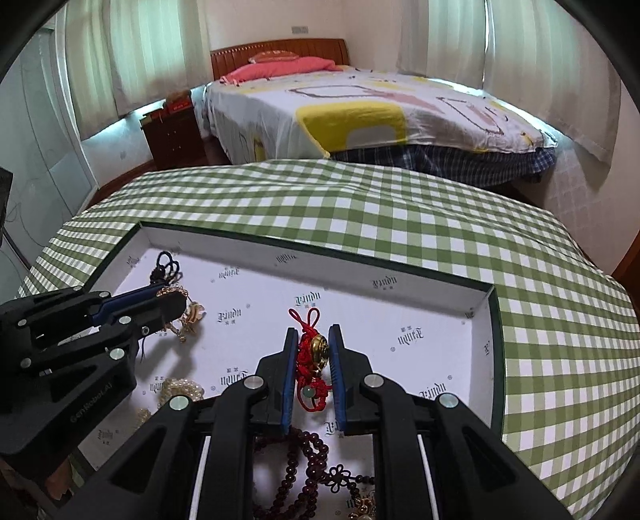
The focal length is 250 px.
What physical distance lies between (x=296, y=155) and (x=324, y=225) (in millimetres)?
211

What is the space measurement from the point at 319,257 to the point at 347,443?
0.397 ft

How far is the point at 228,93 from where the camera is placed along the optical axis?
82.7cm

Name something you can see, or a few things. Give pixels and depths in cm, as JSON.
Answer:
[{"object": "gold pendant", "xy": [315, 353], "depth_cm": 11.4}]

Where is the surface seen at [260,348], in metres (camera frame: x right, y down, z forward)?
(-0.034, 0.049, 0.156)

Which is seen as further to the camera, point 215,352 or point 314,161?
point 314,161

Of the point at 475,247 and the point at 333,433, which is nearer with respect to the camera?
the point at 333,433

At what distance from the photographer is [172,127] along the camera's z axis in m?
1.451

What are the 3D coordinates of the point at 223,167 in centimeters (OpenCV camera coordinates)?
(-14.3, -17.6, 35.5)

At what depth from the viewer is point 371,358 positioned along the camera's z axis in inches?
5.74

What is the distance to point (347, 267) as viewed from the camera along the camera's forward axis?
6.56 inches

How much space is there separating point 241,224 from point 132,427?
0.713ft

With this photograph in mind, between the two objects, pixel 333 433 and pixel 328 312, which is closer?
pixel 333 433

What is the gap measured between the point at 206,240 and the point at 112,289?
125 millimetres

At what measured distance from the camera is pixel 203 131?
172.1 cm

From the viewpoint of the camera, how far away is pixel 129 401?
127 mm

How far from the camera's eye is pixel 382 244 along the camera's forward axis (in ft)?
0.699

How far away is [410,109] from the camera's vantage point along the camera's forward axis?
1.242ft
